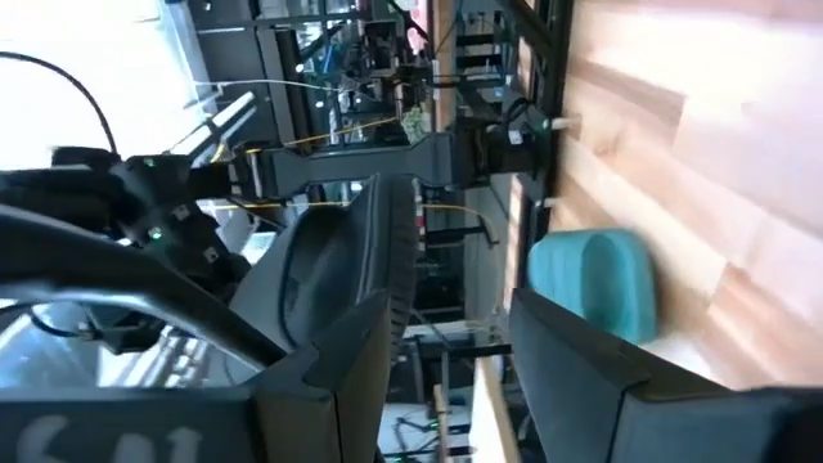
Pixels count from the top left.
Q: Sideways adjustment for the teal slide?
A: right by 15.0 centimetres
